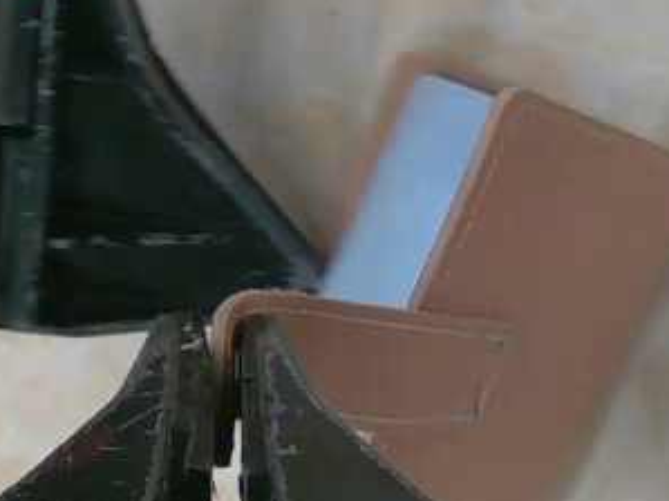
Q: the depth at the surface at (511, 381)? Tell me briefly.
A: Somewhere near 20.4 centimeters.
Q: what is distance of the surface at (159, 412) to the camera
Answer in a sentence.
A: It's roughly 10.0 centimeters from the lens.
Q: What's the as-the-crow-flies distance from the surface at (587, 296) to the surface at (609, 153)? Tell me briefly.
A: Around 3.2 centimeters.
Q: How much depth separates the surface at (148, 481) from the surface at (522, 332)? Tell me briefly.
A: Estimated 11.7 centimeters.
Q: What depth would a depth sensor at the camera report for the surface at (609, 153)? Tell me briefly.
A: Approximately 19.5 centimeters.
Q: What's the camera depth reading for the surface at (587, 296)? Tell me briefly.
A: 20.9 centimeters from the camera.
Q: need distance the surface at (159, 412) to the surface at (148, 481)
Answer in a sentence.
A: My estimate is 1.7 centimeters.
